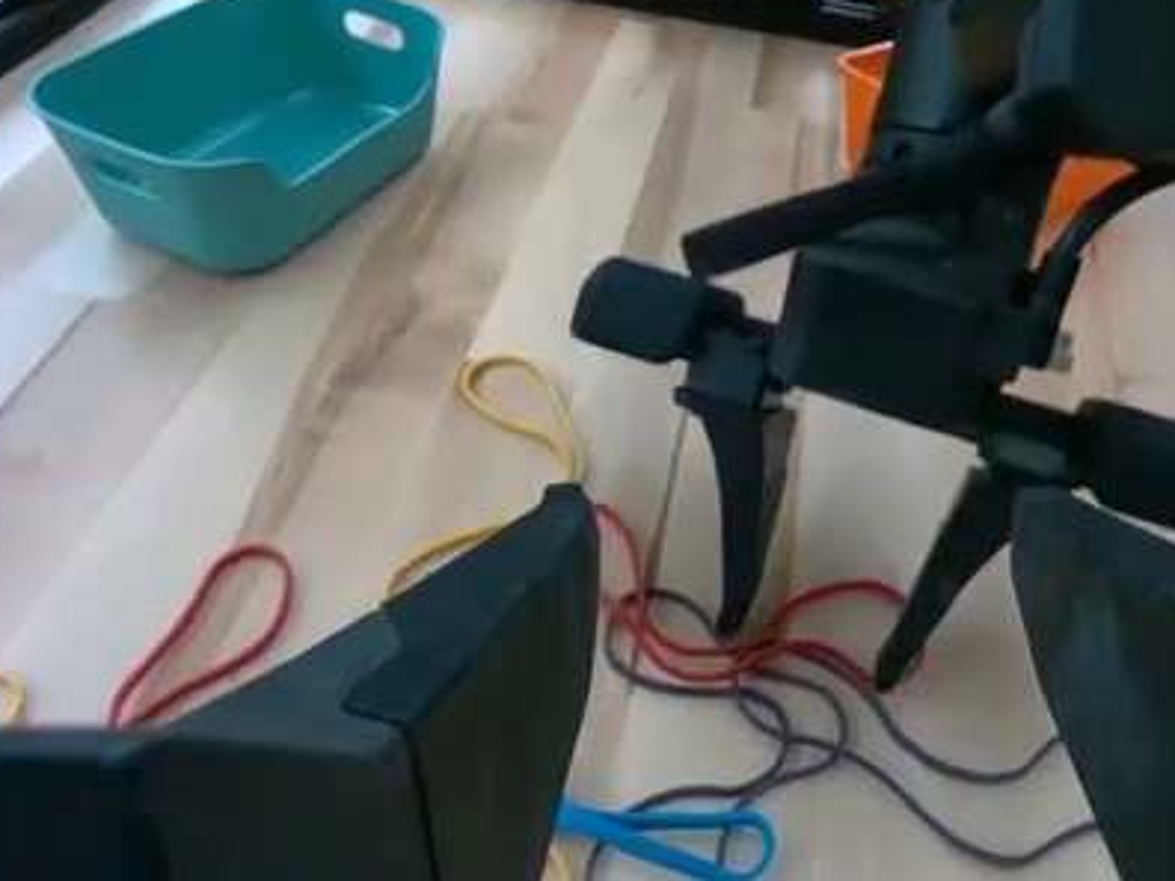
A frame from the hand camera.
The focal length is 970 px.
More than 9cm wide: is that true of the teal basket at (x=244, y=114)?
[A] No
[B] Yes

B

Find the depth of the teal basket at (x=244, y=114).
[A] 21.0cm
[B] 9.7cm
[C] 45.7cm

C

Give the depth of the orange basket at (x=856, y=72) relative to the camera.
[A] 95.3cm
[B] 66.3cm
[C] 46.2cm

C

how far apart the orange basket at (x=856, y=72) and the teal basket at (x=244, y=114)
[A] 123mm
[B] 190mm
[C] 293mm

C

